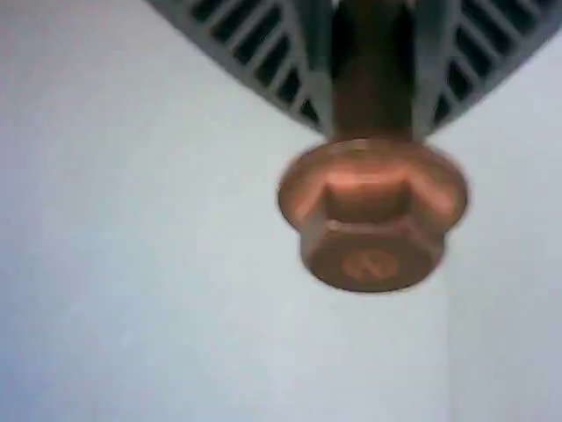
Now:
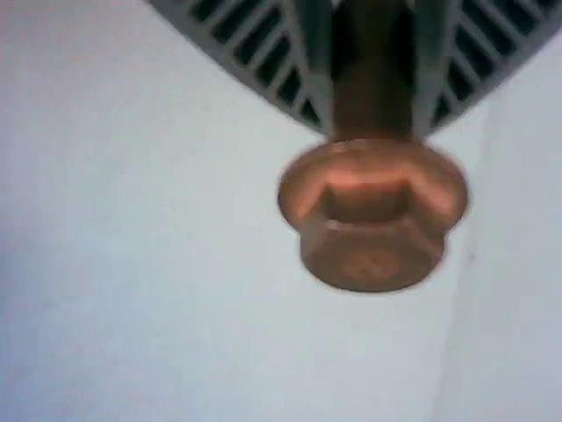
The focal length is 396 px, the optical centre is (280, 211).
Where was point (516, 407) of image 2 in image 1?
[555, 376]
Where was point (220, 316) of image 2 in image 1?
[253, 346]
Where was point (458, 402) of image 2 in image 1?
[498, 382]
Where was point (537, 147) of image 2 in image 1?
[522, 116]
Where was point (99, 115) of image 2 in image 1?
[95, 179]
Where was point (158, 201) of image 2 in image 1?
[169, 249]
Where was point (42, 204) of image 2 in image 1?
[64, 275]
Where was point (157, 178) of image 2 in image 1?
[163, 227]
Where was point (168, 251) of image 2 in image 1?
[190, 295]
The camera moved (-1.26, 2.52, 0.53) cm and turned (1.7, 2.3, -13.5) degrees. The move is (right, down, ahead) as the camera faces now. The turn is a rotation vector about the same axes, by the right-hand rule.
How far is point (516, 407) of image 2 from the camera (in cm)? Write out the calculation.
Same point in image 1: (555, 376)
Lens distortion: small
With the camera's turn undone = (555, 376) rotated by (-1.7, -2.3, 13.5) degrees = (490, 443)
Disparity in y = 443 - 407 = 36 px
Pixels from centre = 443 - 211 = 232 px
Depth = (focal length * move down - pixels from centre * move ahead) / disparity = (396 * 2.52 - 232 * 0.53) / 36 = (997.92 - 122.96) / 36 = 874.96 / 36 = 24.3 cm
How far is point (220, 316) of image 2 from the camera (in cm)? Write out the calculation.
Same point in image 1: (253, 346)
Lens distortion: small
With the camera's turn undone = (253, 346) rotated by (-1.7, -2.3, 13.5) degrees = (204, 348)
Disparity in y = 348 - 316 = 32 px
Pixels from centre = 348 - 211 = 137 px
Depth = (focal length * move down - pixels from centre * move ahead) / disparity = (396 * 2.52 - 137 * 0.53) / 32 = (997.92 - 72.61) / 32 = 925.31 / 32 = 28.9 cm
